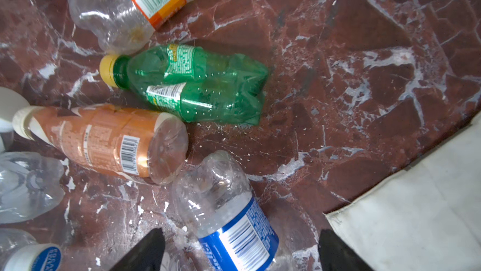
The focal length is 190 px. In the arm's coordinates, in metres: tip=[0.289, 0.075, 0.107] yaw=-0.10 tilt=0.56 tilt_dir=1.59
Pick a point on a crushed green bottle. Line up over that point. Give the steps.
Crushed green bottle: at (199, 85)
Spot straight below the gripper: (241, 209)
Offset right in the image ~ -0.034 m
Offset up in the image ~ 0.092 m
Image right, in the arm's axes = (cos(yaw), sin(yaw)) = (cos(-0.10), sin(-0.10)) = (0.995, -0.100)
Image up, in the arm's axes = (-sin(yaw), cos(yaw)) = (0.100, 0.995)
Move = offset right * image right + offset up * image up = -0.034 * (0.995, -0.100) + 0.092 * (0.100, 0.995) = (-0.025, 0.095) m
Target = tip + move = (0.289, 0.075) + (-0.025, 0.095) = (0.264, 0.170) m
Distance to move = sqrt((-0.025)**2 + 0.095**2) = 0.098 m
Lined up to begin with (within 0.02 m)? 0.098 >= 0.02, so no
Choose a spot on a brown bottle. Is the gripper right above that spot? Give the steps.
Brown bottle: at (104, 139)
Spot straight below the gripper: (241, 209)
Offset right in the image ~ -0.100 m
Offset up in the image ~ 0.049 m
Image right, in the arm's axes = (cos(yaw), sin(yaw)) = (cos(-0.10), sin(-0.10)) = (0.995, -0.100)
Image up, in the arm's axes = (-sin(yaw), cos(yaw)) = (0.100, 0.995)
Move = offset right * image right + offset up * image up = -0.100 * (0.995, -0.100) + 0.049 * (0.100, 0.995) = (-0.095, 0.059) m
Target = tip + move = (0.289, 0.075) + (-0.095, 0.059) = (0.194, 0.134) m
Distance to move = sqrt((-0.095)**2 + 0.059**2) = 0.112 m
Lined up (within 0.02 m)? 0.112 >= 0.02, so no
